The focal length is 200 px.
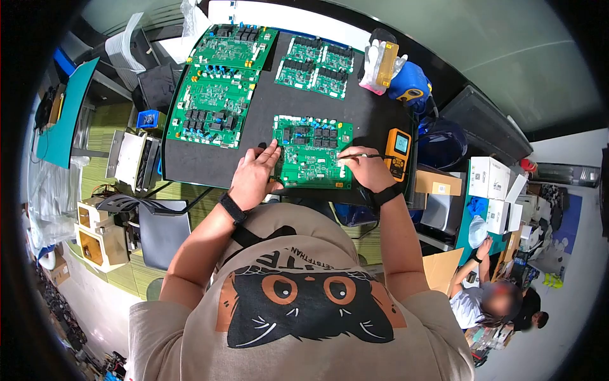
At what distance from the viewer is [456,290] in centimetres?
81.7

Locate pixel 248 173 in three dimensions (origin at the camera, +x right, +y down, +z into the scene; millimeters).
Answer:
(-136, -39, 358)

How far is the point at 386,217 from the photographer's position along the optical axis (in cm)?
36.9

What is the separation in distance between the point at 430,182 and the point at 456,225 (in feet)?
2.41

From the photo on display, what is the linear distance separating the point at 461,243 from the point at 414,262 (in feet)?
2.40

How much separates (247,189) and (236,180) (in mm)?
33

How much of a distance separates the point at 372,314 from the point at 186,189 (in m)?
1.37

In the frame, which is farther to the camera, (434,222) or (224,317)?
(434,222)

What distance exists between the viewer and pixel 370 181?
0.37 m

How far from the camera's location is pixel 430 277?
0.63 metres

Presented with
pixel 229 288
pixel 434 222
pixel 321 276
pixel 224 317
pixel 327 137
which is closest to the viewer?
pixel 224 317

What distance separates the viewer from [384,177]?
0.36 metres

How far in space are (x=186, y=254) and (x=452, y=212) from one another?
53.92 inches

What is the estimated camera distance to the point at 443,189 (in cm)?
70.3

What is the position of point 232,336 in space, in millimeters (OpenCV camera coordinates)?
(-80, 133, 132)

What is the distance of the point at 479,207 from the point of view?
0.75 m

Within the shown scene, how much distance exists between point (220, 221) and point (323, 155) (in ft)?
0.93

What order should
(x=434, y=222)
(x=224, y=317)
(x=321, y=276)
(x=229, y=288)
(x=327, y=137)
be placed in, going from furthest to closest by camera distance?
1. (x=434, y=222)
2. (x=327, y=137)
3. (x=321, y=276)
4. (x=229, y=288)
5. (x=224, y=317)

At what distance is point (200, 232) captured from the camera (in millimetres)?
301

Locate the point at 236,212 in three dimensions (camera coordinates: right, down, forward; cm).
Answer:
(-14.9, 3.4, 33.2)

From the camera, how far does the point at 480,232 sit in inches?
29.01

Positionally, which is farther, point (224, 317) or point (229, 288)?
point (229, 288)
